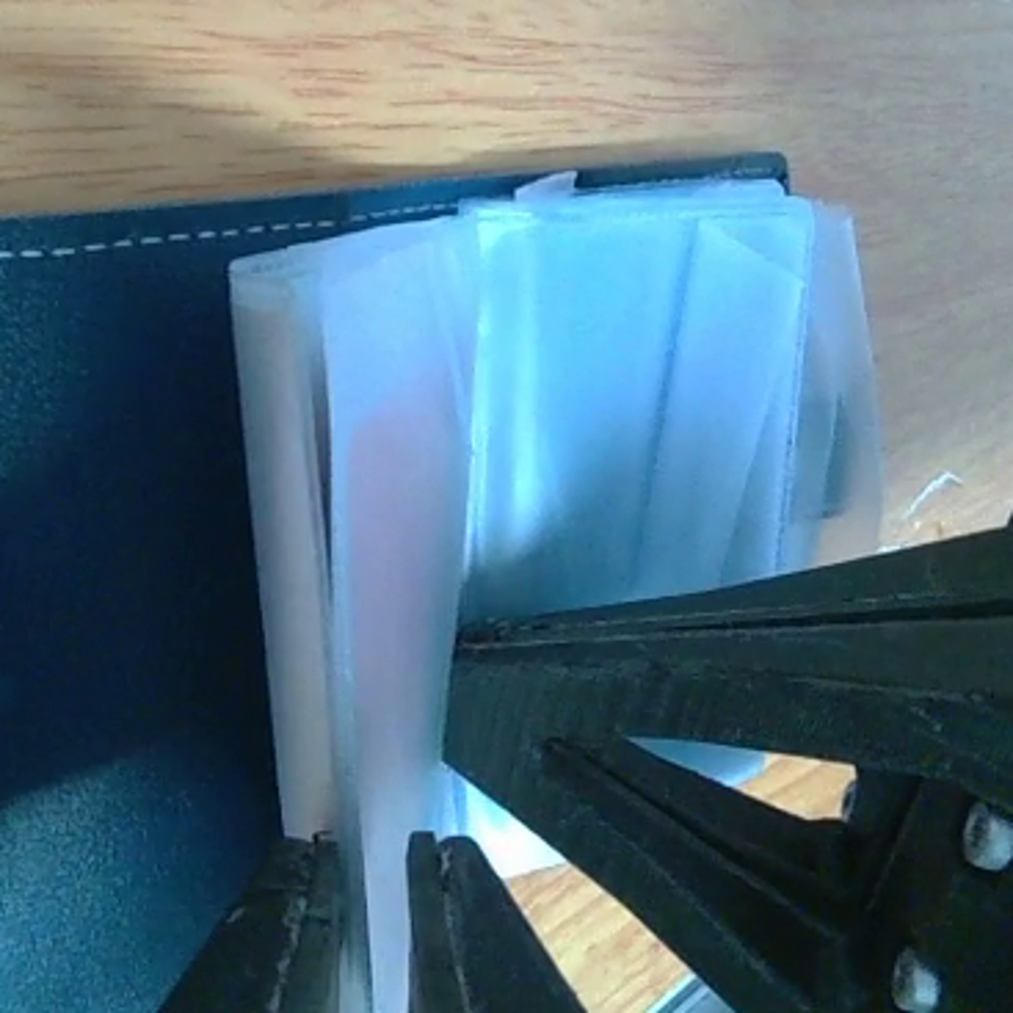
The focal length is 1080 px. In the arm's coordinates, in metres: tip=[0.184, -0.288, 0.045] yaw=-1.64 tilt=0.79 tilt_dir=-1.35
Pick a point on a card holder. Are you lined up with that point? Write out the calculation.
Card holder: pixel (12, 385)
Where the gripper would land, going straight down: (159, 761)
Gap right in the picture: about -0.014 m
Gap up in the picture: about 0.043 m
Picture right, in the arm's axes = (cos(yaw), sin(yaw)) = (cos(-1.64), sin(-1.64)) = (-0.069, -0.998)
Picture up, in the arm's axes = (-sin(yaw), cos(yaw)) = (0.998, -0.069)
Move = gap right * picture right + gap up * picture up = -0.014 * (-0.069, -0.998) + 0.043 * (0.998, -0.069) = (0.044, 0.011) m
Target = tip + move = (0.184, -0.288) + (0.044, 0.011) = (0.228, -0.277) m
Length of the move = sqrt(0.044^2 + 0.011^2) = 0.045 m
Lined up (within 0.02 m)? 0.045 >= 0.02, so no
